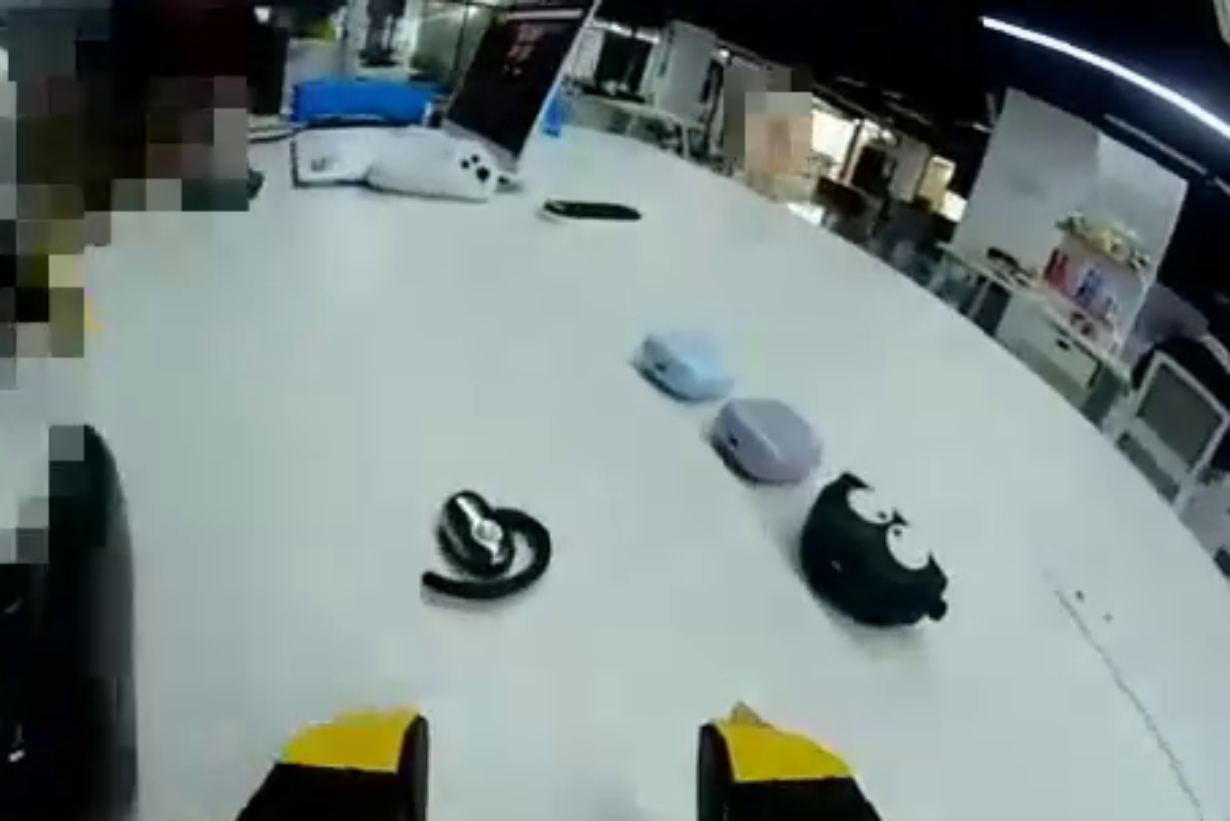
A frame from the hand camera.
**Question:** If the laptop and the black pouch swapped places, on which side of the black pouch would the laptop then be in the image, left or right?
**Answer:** Right.

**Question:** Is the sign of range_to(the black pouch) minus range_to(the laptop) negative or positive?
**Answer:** Negative.

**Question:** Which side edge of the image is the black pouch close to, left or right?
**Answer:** Right.

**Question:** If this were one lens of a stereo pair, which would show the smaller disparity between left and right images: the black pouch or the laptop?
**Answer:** The laptop.

